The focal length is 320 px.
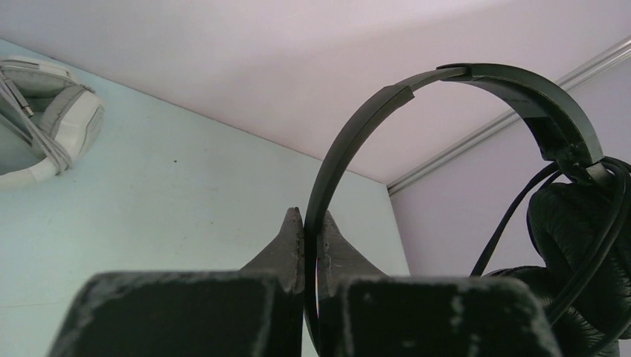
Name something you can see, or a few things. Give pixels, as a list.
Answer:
- band (350, 134)

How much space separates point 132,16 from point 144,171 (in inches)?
9.84

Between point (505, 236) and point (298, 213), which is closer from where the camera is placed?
point (298, 213)

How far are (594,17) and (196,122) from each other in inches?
31.92

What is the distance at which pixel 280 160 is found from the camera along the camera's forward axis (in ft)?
2.572

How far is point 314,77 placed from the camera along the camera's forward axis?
65.3cm

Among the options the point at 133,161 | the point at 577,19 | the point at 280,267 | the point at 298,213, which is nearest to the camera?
the point at 280,267

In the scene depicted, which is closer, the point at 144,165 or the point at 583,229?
the point at 583,229

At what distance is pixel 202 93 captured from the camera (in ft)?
2.129

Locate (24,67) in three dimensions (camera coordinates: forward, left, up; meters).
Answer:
(0.411, 0.380, 0.145)

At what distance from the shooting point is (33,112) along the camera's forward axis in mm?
409

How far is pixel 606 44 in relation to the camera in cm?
66.7

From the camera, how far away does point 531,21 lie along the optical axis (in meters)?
0.600

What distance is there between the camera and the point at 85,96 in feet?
1.456

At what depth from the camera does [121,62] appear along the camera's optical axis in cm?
57.0

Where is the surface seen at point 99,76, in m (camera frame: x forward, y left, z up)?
(0.581, 0.401, 0.189)

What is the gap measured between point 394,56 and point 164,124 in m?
0.470

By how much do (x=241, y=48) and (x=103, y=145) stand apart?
0.286 metres
